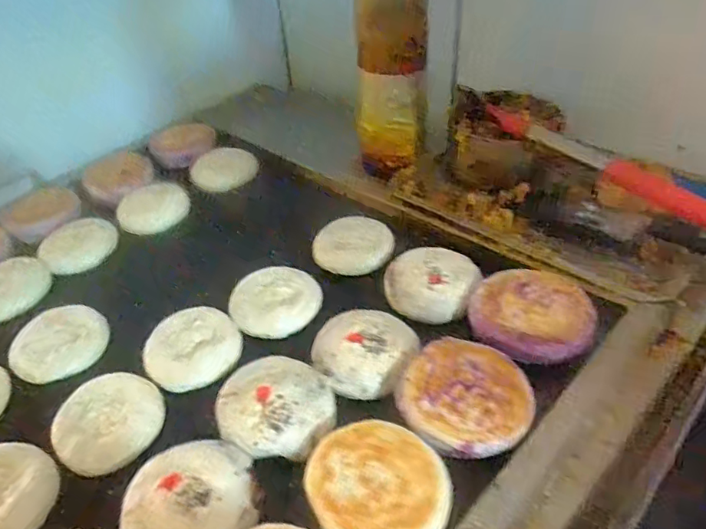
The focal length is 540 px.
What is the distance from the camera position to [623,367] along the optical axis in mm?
508

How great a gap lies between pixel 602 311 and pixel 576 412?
116mm

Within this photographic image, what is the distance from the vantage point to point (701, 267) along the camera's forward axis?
1.857 feet

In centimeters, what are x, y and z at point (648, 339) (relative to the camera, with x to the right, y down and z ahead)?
(27.7, 7.1, 53.2)

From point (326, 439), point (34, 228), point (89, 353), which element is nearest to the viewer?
point (326, 439)

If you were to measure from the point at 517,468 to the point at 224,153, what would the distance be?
61.8 centimetres

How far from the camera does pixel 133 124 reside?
98.6cm

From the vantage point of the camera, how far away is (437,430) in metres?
0.436

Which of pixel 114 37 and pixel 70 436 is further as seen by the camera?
pixel 114 37

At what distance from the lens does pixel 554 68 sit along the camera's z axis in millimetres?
934

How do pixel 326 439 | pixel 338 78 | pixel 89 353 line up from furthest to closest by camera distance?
pixel 338 78 > pixel 89 353 > pixel 326 439

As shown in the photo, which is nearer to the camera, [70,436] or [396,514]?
[396,514]

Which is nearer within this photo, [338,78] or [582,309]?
[582,309]

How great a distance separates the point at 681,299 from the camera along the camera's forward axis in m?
0.553

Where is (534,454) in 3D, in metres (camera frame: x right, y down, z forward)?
(0.141, 0.149, 0.436)

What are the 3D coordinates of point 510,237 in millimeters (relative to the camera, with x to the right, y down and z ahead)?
(179, -31, 633)

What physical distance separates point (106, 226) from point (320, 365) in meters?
0.414

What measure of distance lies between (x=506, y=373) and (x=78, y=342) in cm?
43.0

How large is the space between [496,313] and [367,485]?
0.211 metres

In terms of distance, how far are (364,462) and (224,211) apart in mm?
546

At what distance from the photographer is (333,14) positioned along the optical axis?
1176mm

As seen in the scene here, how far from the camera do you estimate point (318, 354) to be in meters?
0.515

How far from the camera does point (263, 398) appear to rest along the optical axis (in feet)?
1.533
